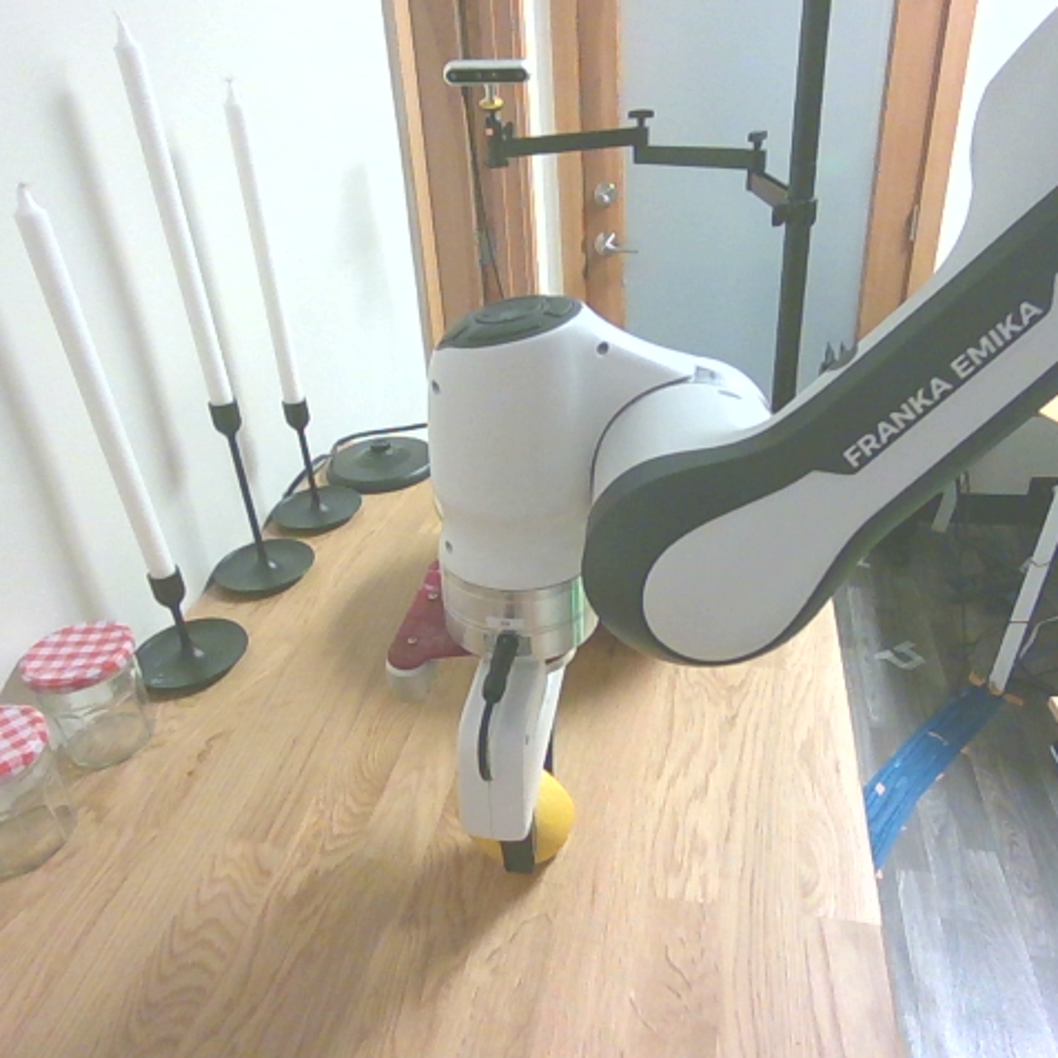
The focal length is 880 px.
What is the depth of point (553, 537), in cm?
43.4
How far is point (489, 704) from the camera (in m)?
0.419
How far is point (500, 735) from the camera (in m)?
0.428
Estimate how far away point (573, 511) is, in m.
0.431
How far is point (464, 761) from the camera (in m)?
0.434
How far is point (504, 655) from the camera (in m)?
0.444
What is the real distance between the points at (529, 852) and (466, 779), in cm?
13.7
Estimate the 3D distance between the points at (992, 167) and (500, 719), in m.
0.313
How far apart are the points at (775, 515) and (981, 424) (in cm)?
8.1
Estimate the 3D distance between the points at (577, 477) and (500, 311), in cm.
8.9
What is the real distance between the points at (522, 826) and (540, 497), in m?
0.168
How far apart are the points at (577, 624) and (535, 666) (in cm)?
3.2
